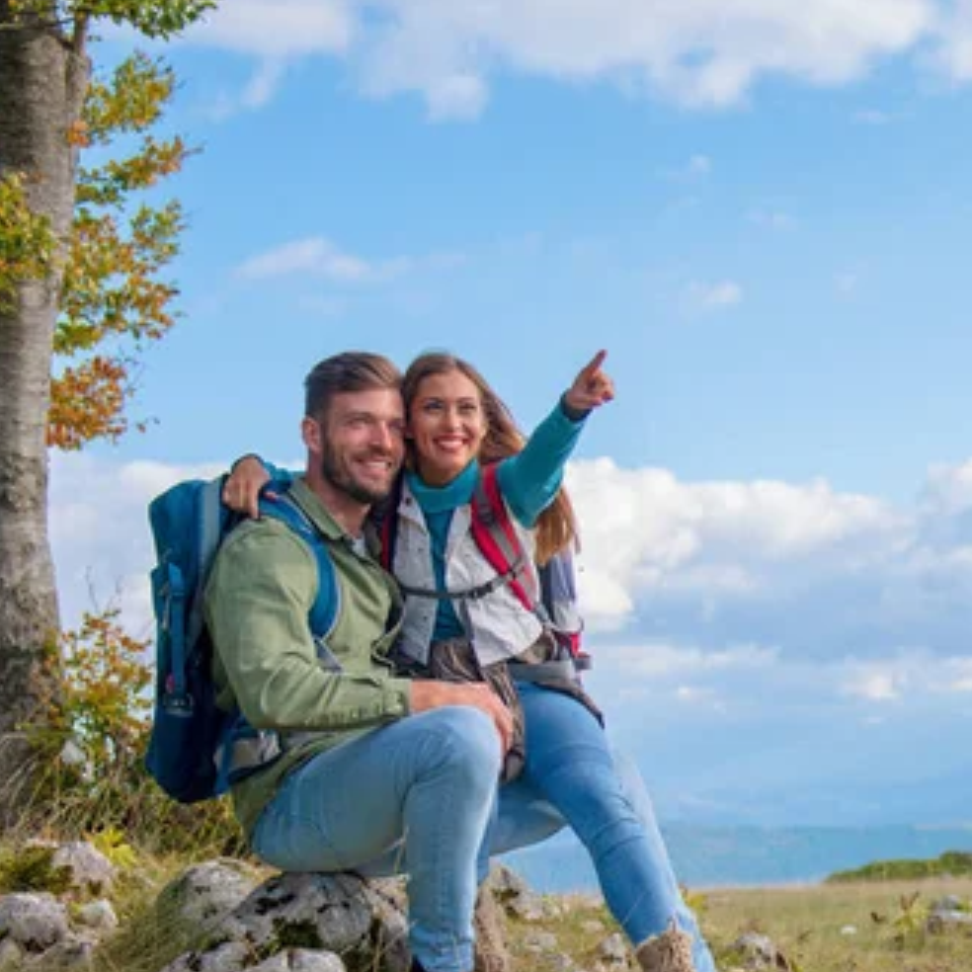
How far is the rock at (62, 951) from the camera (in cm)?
816.4
